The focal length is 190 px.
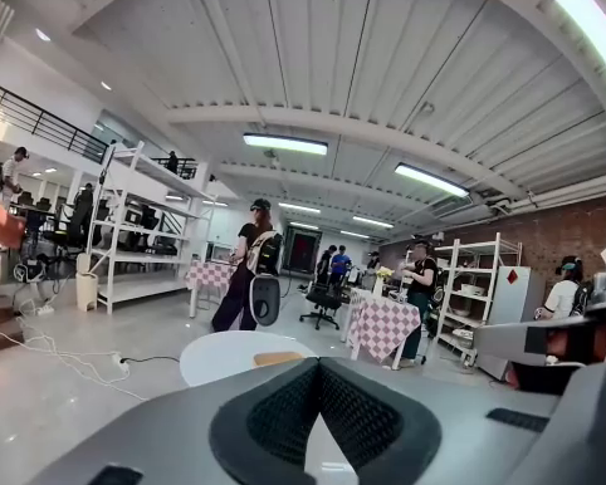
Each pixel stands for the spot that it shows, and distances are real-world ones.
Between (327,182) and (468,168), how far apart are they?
270.2cm

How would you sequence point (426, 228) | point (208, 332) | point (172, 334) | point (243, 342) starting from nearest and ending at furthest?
point (243, 342), point (172, 334), point (208, 332), point (426, 228)

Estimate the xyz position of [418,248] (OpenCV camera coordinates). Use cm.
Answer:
(138.5, 4.1, 206.3)

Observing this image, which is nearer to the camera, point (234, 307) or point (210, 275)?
point (234, 307)

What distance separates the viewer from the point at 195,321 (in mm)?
2089

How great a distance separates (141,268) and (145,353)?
2750mm

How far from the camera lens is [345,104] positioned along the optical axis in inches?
79.63

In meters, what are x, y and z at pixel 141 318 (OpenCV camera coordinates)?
(-1.891, 0.816, 1.721)

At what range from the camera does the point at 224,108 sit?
2.285 m

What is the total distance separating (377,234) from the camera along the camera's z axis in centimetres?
523.2

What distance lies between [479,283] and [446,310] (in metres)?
0.826

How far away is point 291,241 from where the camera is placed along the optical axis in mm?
5758

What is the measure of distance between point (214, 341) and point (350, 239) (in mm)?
5176

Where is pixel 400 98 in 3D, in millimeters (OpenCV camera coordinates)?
(1009, -1588, 1679)

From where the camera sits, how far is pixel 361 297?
1.810 meters

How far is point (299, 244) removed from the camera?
573.0 centimetres

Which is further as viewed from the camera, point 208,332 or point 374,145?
point 374,145

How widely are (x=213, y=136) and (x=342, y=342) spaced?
13.367ft

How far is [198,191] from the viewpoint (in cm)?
313.0

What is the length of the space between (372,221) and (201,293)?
4.471 metres

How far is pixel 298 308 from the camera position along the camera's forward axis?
373.6cm

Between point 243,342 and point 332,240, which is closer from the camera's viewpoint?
point 243,342

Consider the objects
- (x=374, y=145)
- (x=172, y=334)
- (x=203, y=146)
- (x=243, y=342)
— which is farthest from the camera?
(x=203, y=146)
